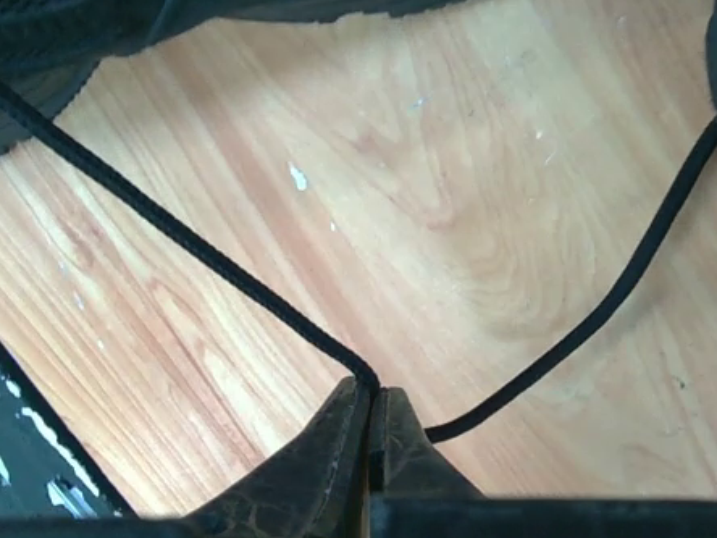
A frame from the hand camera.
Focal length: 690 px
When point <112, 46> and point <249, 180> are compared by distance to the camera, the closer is point <112, 46>.
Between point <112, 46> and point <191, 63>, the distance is 0.060 metres.
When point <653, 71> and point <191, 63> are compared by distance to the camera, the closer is point <653, 71>.
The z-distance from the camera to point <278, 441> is 0.225 metres.
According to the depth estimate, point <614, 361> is 0.177 metres from the camera.
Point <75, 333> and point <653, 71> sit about 0.196 metres from each other.
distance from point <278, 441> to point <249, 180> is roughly 0.086 metres
